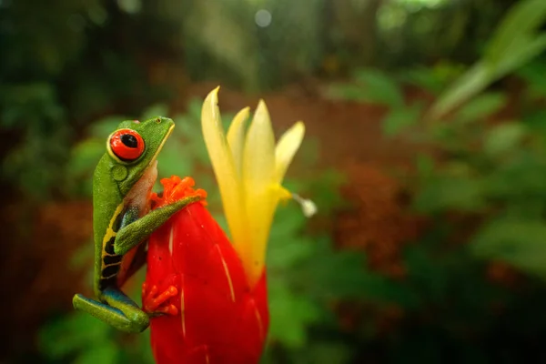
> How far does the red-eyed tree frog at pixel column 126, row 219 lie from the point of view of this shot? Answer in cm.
Roughly 18.0 centimeters from the viewpoint.
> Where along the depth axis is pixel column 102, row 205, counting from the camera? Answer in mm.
Depth: 179 millimeters.
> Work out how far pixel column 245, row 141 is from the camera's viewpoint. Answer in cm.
It's about 19.5 centimeters away.
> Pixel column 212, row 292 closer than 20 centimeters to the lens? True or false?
true
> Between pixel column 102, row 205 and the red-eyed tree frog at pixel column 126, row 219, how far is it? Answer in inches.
Around 0.3 inches, point to point.
